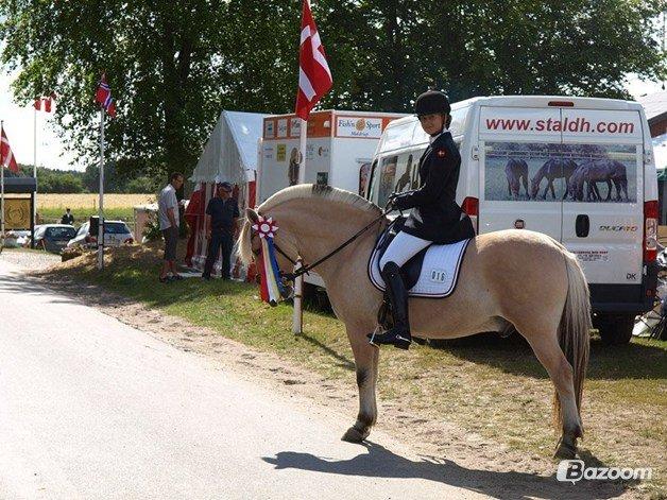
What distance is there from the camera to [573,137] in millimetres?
13492

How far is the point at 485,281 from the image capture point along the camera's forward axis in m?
8.78

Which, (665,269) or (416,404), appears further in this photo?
(665,269)

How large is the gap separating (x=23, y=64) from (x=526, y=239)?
32.3 meters

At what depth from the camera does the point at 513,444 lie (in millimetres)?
8961

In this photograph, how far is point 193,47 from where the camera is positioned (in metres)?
35.7

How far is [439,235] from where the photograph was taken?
887 cm

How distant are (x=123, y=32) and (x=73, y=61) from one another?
1921 mm

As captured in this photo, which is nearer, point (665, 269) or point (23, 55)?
point (665, 269)

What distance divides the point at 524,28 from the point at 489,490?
34.9 m

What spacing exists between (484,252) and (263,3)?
96.0 feet

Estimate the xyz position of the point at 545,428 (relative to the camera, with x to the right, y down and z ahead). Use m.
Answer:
(1.81, 1.53, 9.52)

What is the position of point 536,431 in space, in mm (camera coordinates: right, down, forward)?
(1721, 1537, 9414)

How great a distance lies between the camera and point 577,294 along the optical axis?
8.62 meters

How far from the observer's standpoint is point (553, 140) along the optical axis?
13.5m

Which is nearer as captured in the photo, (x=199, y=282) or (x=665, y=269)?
(x=665, y=269)

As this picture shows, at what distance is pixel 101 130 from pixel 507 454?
74.0 feet

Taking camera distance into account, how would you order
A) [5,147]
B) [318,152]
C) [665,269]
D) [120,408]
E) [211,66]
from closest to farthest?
1. [120,408]
2. [665,269]
3. [318,152]
4. [211,66]
5. [5,147]

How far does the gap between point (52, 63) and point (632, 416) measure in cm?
3086

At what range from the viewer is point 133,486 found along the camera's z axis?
705 cm

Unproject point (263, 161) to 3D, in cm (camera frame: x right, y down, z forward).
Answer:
(-142, -180, 2266)

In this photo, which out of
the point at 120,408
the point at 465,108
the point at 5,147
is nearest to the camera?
the point at 120,408

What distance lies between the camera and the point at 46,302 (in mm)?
21359
